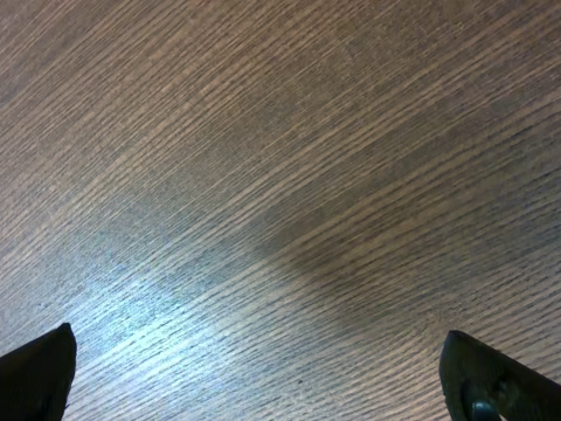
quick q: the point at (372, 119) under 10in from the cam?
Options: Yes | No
Yes
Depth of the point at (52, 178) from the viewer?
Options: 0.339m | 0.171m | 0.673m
0.171m
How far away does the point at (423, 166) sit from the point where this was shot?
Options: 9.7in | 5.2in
5.2in
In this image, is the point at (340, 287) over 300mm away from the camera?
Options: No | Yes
No
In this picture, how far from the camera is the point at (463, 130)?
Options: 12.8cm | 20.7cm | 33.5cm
12.8cm
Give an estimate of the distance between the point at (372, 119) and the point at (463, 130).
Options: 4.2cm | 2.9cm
2.9cm
